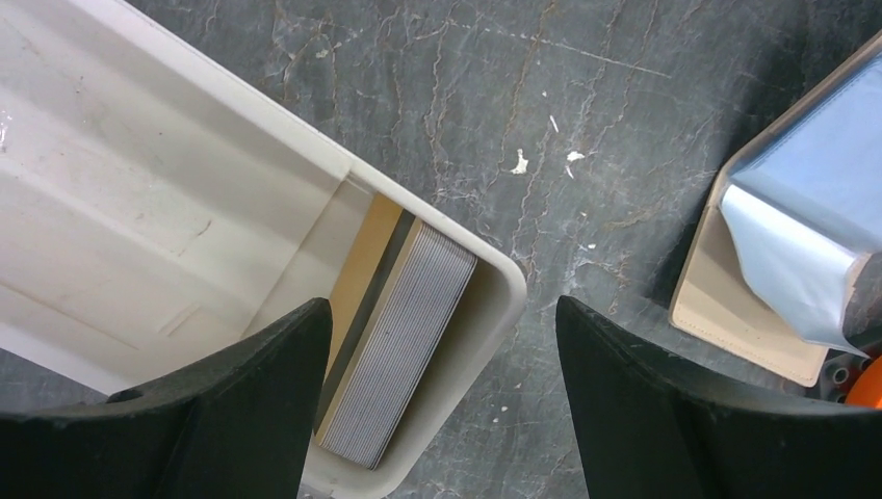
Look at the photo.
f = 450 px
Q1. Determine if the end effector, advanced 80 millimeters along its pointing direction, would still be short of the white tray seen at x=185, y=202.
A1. no

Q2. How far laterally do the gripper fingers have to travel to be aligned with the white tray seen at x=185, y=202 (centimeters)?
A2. For the white tray seen at x=185, y=202: 10.0 centimeters left.

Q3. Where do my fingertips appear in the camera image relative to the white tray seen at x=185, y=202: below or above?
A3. The fingertips appear below the white tray seen at x=185, y=202 in the camera image.

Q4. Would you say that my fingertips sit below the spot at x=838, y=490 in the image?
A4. No.

